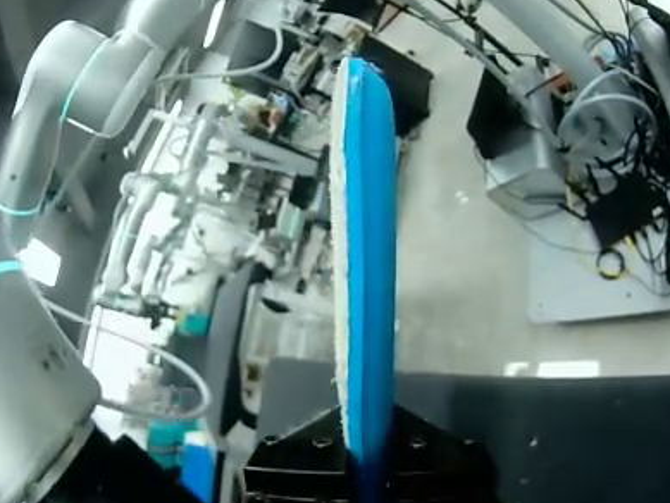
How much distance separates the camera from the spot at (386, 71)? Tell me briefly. The camera sees the spot at (386, 71) at a depth of 1958 millimetres.
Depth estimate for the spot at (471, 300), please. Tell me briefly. The spot at (471, 300) is at a depth of 1283 millimetres.
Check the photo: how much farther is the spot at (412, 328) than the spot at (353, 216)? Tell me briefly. The difference in camera distance, the spot at (412, 328) minus the spot at (353, 216), is 1496 millimetres.
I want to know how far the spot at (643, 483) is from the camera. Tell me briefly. Measured from the camera, the spot at (643, 483) is 110 millimetres away.
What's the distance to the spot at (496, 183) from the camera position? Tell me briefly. The spot at (496, 183) appears at a camera distance of 900 millimetres.
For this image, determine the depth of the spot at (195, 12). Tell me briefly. In camera coordinates, the spot at (195, 12) has a depth of 452 millimetres.
